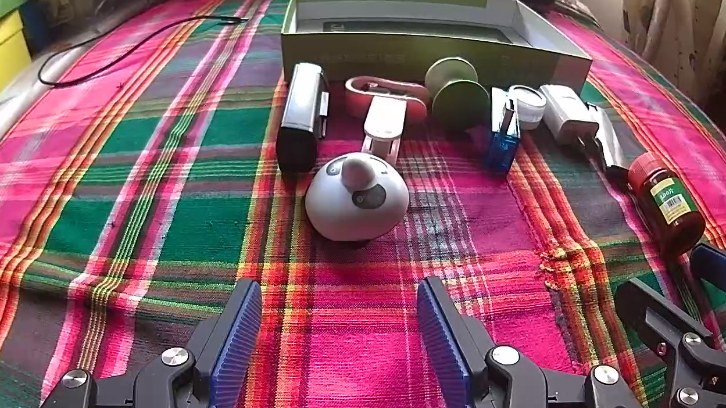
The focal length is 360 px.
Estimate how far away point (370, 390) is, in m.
0.10
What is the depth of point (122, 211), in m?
0.16
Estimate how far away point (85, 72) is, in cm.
29.0
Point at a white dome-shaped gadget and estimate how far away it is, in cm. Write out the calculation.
Location: (356, 196)
Endpoints: (308, 218), (401, 177)
Size in pixels = √((401 − 308)² + (218 − 177)²) = 102 px
Real size ≈ 4.0 cm
Depth = focal length × real size / size in pixels = 360 × 4.0 / 102 = 14.1 cm
